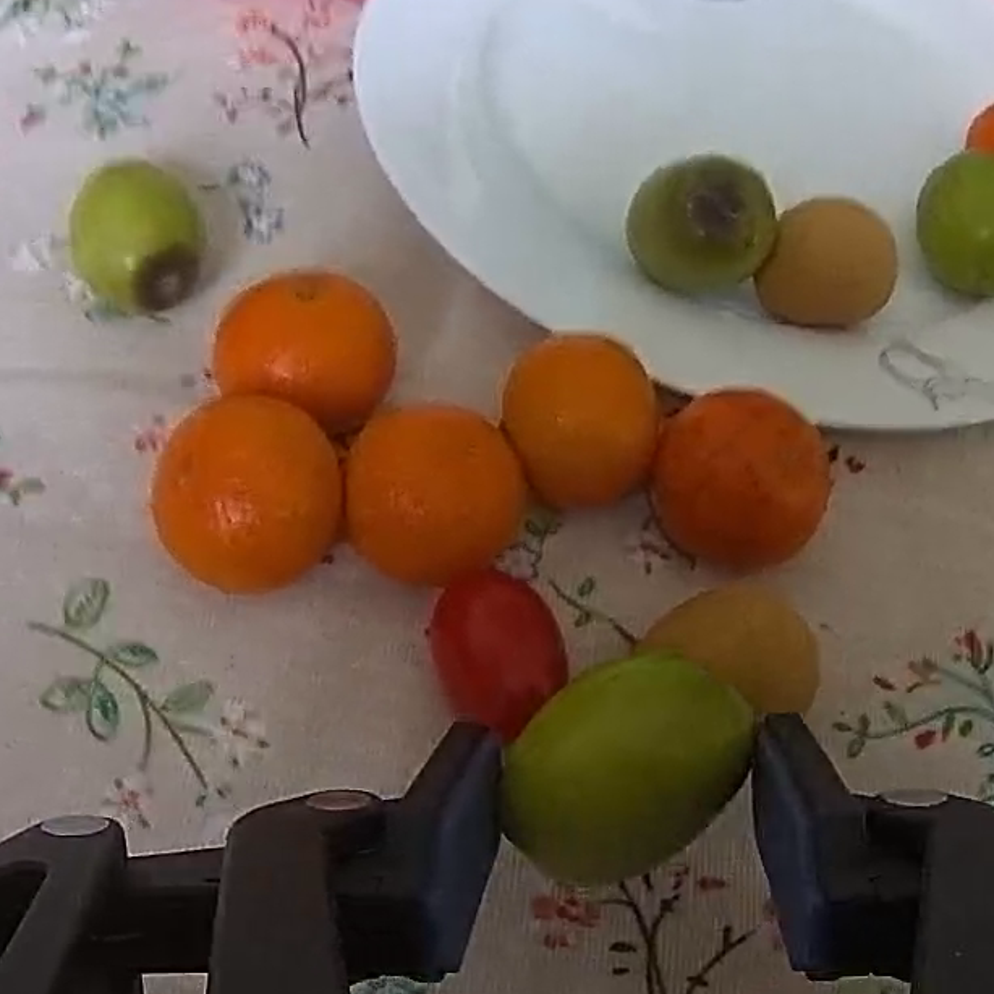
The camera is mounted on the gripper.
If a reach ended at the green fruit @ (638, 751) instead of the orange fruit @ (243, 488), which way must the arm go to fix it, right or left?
left
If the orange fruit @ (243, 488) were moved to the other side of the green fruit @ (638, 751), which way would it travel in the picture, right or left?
right
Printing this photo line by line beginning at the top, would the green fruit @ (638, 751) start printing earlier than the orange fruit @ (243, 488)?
no
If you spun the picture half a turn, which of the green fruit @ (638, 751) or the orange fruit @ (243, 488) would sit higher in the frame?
the green fruit
